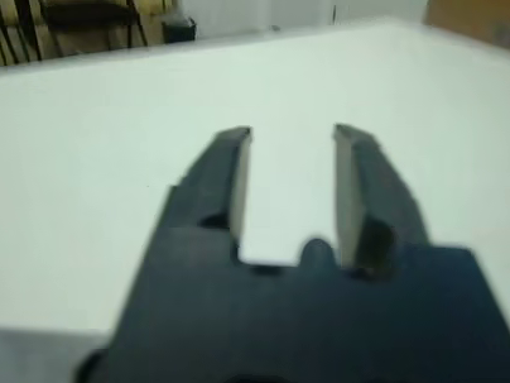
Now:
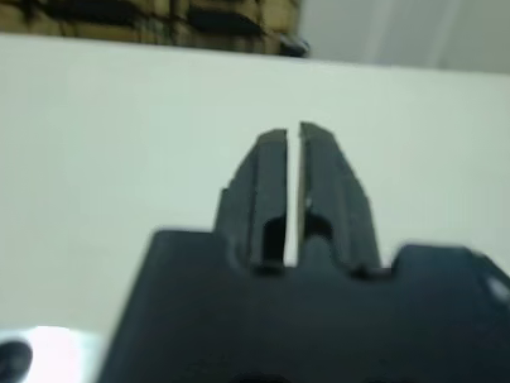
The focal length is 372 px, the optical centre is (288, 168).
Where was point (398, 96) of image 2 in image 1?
[267, 74]
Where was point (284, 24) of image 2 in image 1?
[159, 3]
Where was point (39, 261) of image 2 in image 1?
out of view
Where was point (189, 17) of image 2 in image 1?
[45, 15]
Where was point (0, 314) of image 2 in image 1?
out of view
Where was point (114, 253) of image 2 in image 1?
out of view
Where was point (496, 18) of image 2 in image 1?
out of view
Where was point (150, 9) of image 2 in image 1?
out of view
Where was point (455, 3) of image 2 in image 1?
out of view
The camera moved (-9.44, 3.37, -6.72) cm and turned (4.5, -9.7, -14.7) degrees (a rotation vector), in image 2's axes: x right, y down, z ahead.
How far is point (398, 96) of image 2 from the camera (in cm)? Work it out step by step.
In image 1: (267, 74)
Lens distortion: small
Corrected for the turn = (267, 74) rotated by (-4.5, 9.7, 14.7) degrees = (350, 109)
Disparity in x = 350 − 398 = -48 px
Pixels from centre = 350 − 288 = 62 px
Depth = (focal length × move right − pixels from centre × move ahead) / disparity = (372 × (-9.44) − 62 × (-6.72)) / (-48) = (-3511.68 − (-416.64)) / (-48) = -3095.04 / (-48) = 64.5 cm
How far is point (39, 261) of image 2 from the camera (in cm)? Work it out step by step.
In image 1: out of view, so can't triangulate
Depth by eye ≈ 23.0 cm
